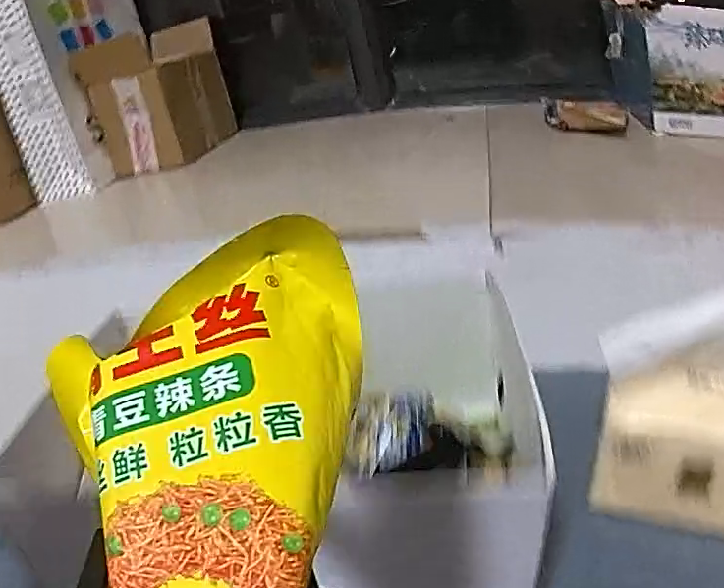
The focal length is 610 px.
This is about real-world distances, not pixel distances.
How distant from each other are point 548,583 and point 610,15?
773 mm

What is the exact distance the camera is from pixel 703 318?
301 mm

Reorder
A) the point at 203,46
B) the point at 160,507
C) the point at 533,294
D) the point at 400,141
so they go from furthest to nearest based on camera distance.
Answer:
the point at 203,46, the point at 400,141, the point at 533,294, the point at 160,507

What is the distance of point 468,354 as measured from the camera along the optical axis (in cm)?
43.4

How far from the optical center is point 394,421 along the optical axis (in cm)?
32.2

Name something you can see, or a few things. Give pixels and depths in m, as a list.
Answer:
- tissue box (703, 451): 0.301 m
- yellow snack bag (212, 421): 0.101 m
- white box (448, 500): 0.233 m

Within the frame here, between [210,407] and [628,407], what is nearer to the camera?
[210,407]

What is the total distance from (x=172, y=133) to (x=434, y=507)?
2.370 ft

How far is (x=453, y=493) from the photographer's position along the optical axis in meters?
0.232

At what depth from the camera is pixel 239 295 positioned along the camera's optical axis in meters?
0.118

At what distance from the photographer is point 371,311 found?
0.427 metres

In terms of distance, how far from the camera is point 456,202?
517 mm

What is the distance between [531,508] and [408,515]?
0.053 m

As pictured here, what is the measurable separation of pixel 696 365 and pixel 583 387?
154 millimetres

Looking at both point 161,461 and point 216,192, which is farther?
point 216,192

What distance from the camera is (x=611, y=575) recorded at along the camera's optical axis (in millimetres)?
308

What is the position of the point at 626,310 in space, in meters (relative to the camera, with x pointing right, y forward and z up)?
(0.216, 0.456, -0.005)

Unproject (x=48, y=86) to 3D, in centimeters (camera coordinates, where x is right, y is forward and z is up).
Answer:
(-42.1, 74.5, 31.4)
